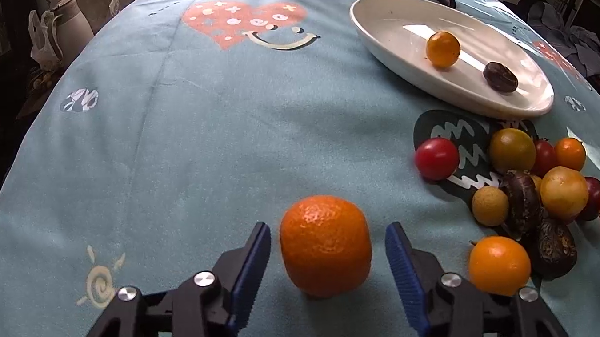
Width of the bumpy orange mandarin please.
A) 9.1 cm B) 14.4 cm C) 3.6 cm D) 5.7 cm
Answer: C
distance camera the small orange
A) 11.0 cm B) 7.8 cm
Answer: A
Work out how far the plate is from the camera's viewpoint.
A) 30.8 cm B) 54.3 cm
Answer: A
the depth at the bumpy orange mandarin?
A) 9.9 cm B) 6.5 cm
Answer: A
